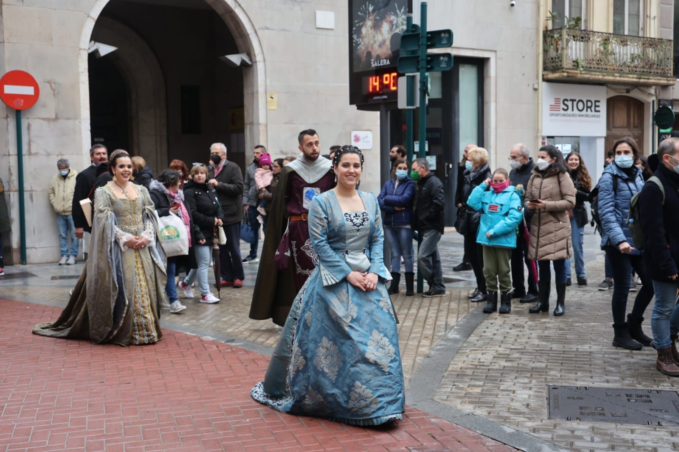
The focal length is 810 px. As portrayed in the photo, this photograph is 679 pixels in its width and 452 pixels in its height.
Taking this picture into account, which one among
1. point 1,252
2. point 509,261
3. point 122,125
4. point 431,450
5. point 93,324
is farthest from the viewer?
point 122,125

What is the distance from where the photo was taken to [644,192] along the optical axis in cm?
630

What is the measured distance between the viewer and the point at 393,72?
34.9ft

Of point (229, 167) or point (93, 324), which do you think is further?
point (229, 167)

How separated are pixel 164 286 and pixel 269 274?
4.48 feet

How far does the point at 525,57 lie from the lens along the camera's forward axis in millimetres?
19703

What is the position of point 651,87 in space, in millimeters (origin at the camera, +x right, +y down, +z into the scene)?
(8759, -3896, 22781)

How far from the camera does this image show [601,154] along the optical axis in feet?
71.8

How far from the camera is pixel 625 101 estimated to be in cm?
2288

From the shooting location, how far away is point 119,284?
7648 mm

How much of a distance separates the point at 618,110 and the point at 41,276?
1675 centimetres

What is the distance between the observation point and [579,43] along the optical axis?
20.3 m

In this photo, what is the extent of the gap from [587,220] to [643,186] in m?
4.98

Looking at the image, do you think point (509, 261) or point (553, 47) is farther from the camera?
point (553, 47)

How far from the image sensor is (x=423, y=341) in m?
7.59

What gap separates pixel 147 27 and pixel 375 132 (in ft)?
21.0

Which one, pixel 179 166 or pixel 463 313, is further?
pixel 179 166

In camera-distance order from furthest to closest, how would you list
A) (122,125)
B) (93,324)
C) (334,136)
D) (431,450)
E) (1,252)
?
(122,125), (334,136), (1,252), (93,324), (431,450)

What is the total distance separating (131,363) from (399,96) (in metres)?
4.94

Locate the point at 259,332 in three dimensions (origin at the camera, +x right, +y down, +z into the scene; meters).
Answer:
(-0.80, 1.06, 8.09)

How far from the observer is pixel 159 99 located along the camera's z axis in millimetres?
19625

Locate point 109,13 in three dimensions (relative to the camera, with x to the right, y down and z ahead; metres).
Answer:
(-5.28, -4.89, 18.62)

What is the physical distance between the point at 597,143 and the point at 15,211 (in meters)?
15.0
